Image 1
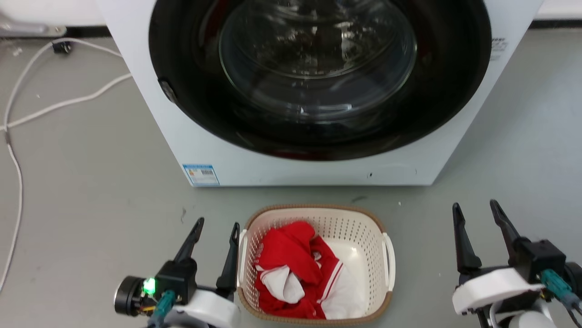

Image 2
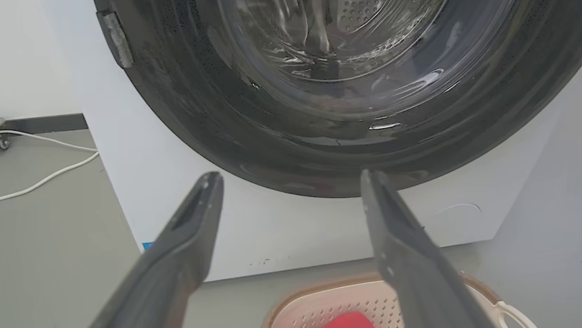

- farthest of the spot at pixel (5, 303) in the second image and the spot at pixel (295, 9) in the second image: The spot at pixel (5, 303) in the second image
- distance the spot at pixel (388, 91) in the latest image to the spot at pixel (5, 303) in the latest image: 74.5 centimetres
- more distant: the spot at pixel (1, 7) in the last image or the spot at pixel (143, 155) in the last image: The spot at pixel (1, 7) in the last image
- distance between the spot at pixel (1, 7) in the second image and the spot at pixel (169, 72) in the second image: 81.2 centimetres
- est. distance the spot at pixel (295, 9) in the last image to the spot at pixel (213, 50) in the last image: 10.8 centimetres
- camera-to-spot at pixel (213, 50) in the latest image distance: 35.1 centimetres
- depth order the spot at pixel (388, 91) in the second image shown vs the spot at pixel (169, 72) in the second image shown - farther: The spot at pixel (388, 91) in the second image shown
